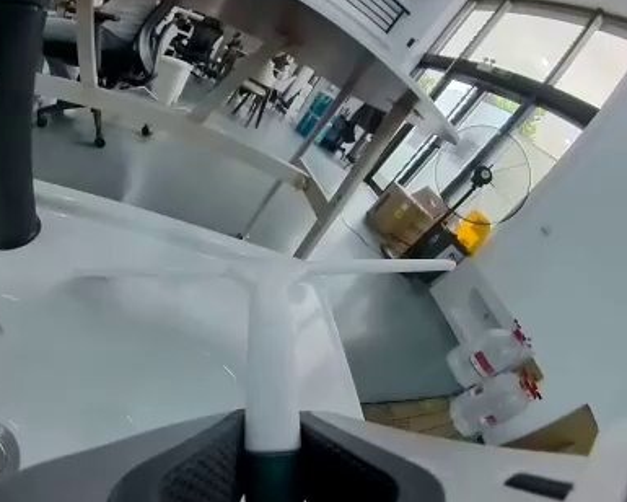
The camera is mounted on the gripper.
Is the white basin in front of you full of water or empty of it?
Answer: Empty of water
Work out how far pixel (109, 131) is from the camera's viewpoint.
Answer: approx. 109.1 cm
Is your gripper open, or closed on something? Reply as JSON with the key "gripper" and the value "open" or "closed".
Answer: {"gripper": "closed"}
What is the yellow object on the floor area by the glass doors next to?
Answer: It is next to the standing fan, near the cardboard boxes.
